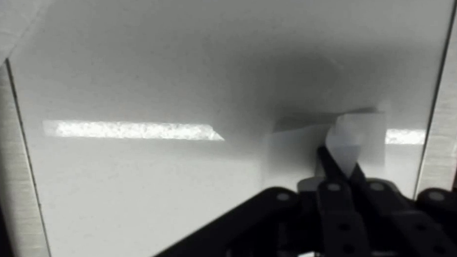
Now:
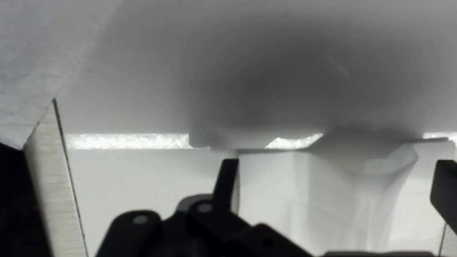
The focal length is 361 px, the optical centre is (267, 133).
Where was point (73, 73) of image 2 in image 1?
[26, 32]
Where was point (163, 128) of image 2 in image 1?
[122, 94]
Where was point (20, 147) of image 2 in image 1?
out of view
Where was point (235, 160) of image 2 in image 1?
moved
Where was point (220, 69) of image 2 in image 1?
[181, 34]
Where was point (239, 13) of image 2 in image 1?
out of view
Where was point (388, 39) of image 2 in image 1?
[355, 8]
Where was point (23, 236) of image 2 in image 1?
out of view
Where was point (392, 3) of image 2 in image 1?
out of view
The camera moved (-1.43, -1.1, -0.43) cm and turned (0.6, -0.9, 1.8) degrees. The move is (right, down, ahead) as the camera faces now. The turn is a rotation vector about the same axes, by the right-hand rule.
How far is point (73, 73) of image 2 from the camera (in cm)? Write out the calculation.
In image 1: (26, 32)
Lens distortion: small
Without the rotation = (26, 32) rotated by (-0.6, 0.9, -1.8) degrees = (32, 45)
Parallax in x = 32 - 73 = -41 px
Pixels from centre = 32 - 267 = -235 px
Depth = (focal length * move right - pixels from centre * move ahead) / parallax = (361 * (-1.43) - (-235) * (-0.43)) / (-41) = (-516.23 - 101.05) / (-41) = -617.28 / (-41) = 15.1 cm
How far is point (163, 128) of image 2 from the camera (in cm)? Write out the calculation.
In image 1: (122, 94)
Lens distortion: small
Without the rotation = (122, 94) rotated by (-0.6, 0.9, -1.8) degrees = (128, 102)
Parallax in x = 128 - 163 = -35 px
Pixels from centre = 128 - 267 = -139 px
Depth = (focal length * move right - pixels from centre * move ahead) / parallax = (361 * (-1.43) - (-139) * (-0.43)) / (-35) = (-516.23 - 59.77) / (-35) = -576 / (-35) = 16.5 cm
